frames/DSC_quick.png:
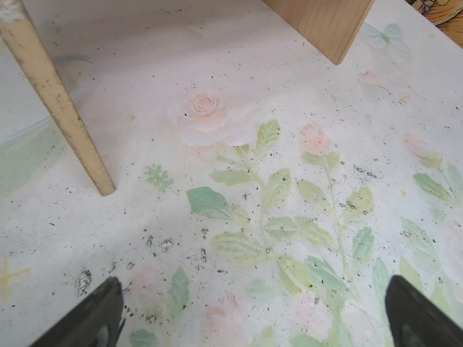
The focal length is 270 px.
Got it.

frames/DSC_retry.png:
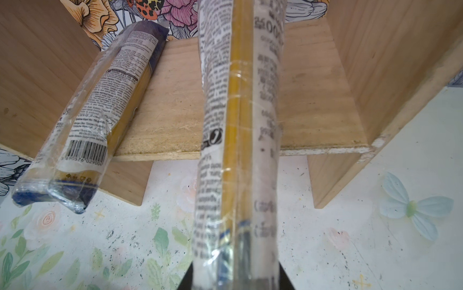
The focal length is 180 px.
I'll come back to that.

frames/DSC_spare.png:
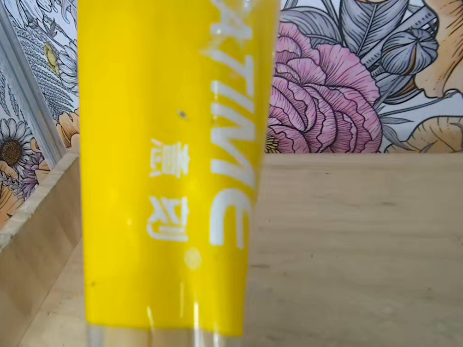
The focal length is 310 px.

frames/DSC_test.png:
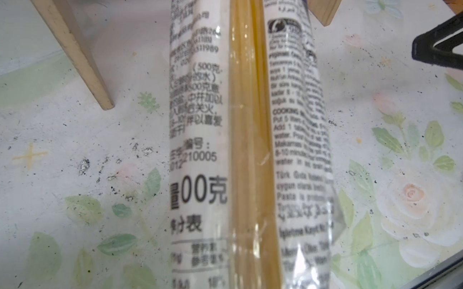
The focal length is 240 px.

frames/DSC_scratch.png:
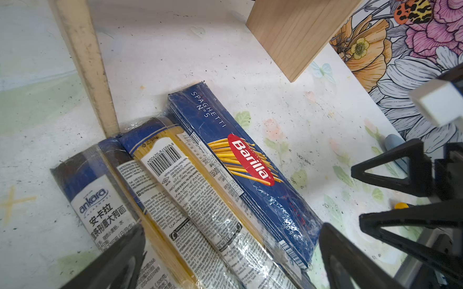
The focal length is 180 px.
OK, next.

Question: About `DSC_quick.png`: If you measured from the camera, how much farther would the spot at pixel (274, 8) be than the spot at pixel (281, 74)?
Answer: Roughly 7.2 cm.

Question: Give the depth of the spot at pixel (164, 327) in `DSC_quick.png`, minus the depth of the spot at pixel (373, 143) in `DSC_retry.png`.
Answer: 9.0 cm.

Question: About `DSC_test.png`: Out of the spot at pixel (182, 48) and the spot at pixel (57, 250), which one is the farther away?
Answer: The spot at pixel (57, 250).

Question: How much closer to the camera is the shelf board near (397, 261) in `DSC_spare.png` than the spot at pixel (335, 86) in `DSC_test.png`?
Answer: 17.0 cm.

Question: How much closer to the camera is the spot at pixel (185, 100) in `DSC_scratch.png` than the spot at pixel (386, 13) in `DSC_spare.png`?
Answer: 14.6 cm.

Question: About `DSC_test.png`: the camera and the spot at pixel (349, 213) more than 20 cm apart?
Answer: Yes.

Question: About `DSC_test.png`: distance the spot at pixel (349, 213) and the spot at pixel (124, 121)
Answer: Roughly 30.5 cm.

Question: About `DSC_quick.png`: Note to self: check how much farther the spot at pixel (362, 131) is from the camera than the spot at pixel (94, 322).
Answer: Roughly 27.8 cm.

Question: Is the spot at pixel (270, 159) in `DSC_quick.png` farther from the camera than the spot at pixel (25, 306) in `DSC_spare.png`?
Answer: Yes.

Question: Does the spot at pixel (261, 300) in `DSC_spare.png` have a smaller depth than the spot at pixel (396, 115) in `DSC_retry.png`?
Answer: No.

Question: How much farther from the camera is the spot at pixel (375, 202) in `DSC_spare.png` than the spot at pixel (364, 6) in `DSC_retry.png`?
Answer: 7.4 cm.

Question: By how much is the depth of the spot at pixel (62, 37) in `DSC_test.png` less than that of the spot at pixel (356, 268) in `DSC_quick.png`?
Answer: 5.0 cm.

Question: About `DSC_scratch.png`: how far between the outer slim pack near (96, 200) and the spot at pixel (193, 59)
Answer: Roughly 26.5 cm.

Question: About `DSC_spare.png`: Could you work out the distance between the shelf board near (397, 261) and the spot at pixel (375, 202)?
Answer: Roughly 4.5 cm.

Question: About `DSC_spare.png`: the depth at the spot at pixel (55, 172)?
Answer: Roughly 20.5 cm.

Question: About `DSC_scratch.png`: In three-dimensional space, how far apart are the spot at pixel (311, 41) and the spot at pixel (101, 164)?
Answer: Roughly 40.4 cm.

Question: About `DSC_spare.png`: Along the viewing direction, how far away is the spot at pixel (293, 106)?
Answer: Roughly 48.0 cm.

